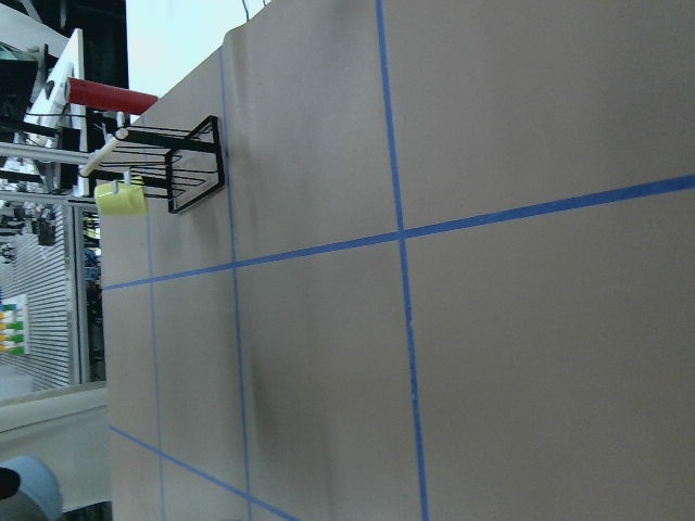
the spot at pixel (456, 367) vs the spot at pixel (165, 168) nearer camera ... The spot at pixel (456, 367).
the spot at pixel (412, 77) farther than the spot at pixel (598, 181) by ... 15.3 cm.
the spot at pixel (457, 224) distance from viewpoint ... 52.1 cm.
